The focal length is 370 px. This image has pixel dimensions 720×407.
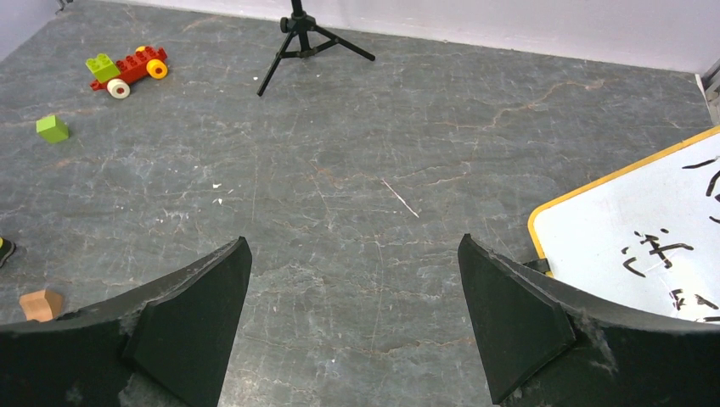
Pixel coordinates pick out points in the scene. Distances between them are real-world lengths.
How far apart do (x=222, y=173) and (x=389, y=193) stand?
0.216 m

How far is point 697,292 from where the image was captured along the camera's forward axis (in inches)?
10.94

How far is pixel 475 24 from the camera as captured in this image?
22.62 inches

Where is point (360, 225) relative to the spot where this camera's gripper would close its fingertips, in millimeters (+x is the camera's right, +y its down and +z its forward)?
(4, 8, 272)

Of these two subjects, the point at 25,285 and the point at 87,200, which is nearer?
the point at 25,285

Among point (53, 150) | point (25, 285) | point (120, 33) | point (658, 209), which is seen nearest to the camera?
point (658, 209)

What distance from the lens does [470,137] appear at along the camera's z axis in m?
0.481

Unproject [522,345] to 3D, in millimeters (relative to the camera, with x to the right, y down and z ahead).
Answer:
(41, 35, 92)

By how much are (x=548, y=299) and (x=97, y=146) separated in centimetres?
60.1

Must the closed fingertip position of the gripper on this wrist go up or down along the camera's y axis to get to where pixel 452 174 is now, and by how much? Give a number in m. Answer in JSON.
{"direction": "up", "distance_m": 0.054}

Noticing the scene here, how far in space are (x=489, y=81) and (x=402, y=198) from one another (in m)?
0.243

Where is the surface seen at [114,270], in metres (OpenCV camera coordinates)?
(-0.274, 0.074, 0.409)

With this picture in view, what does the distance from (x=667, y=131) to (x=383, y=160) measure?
0.371m

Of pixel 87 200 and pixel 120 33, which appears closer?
pixel 87 200

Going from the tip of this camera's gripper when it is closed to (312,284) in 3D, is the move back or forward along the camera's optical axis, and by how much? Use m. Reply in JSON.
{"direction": "forward", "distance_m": 0.238}

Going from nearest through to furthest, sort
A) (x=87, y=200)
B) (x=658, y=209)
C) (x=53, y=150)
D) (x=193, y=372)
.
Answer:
(x=193, y=372) < (x=658, y=209) < (x=87, y=200) < (x=53, y=150)

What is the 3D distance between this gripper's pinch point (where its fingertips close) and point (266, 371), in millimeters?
256

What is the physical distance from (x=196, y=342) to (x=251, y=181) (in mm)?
381

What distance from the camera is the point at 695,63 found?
1.742 ft

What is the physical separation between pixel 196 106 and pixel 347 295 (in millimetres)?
370

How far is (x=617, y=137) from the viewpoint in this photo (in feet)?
1.538

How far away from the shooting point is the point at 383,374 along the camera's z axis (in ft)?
1.109

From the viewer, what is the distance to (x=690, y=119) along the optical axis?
0.477 m

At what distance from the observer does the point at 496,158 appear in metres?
0.461

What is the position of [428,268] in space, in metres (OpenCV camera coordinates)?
(0.075, 0.068, 0.390)

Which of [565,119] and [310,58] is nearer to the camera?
[565,119]

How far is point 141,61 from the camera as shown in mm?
562
